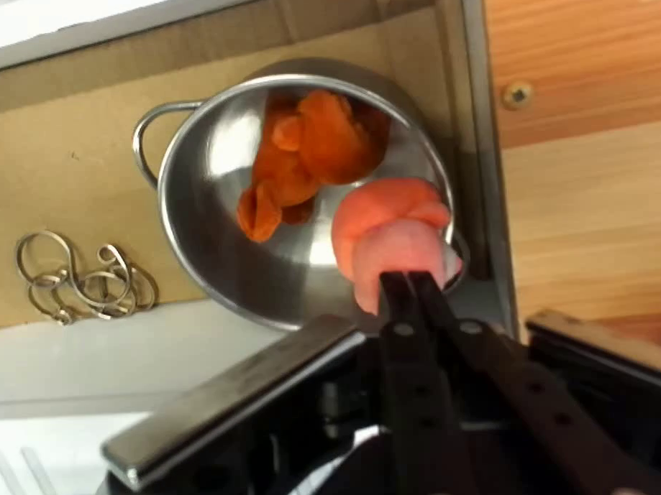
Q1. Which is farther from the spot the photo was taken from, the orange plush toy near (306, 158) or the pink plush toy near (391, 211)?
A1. orange plush toy

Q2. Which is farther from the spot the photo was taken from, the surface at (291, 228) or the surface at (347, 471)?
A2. surface at (291, 228)

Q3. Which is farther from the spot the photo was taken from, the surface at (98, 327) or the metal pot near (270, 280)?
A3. surface at (98, 327)

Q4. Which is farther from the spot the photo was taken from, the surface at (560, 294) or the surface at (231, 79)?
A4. surface at (231, 79)

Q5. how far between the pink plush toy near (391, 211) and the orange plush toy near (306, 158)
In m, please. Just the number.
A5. 0.050

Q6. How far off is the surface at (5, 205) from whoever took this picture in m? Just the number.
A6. 0.299

